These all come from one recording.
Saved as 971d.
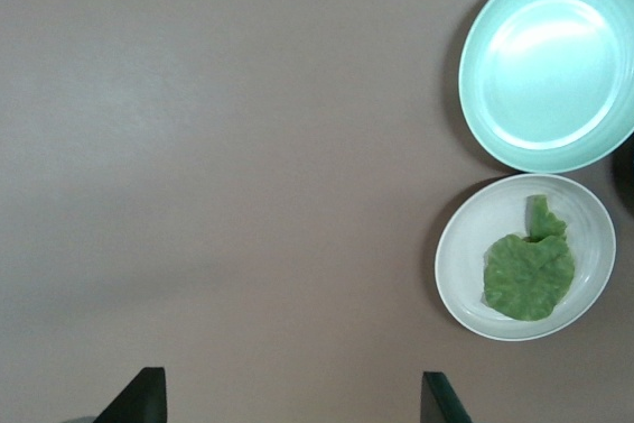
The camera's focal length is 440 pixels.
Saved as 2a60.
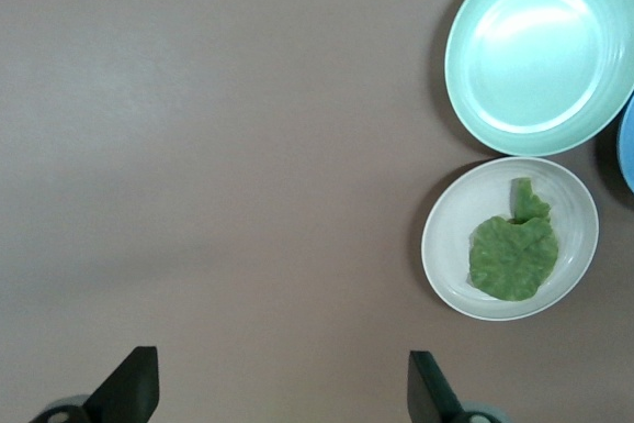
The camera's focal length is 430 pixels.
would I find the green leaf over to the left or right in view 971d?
right
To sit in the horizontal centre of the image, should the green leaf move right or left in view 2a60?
left
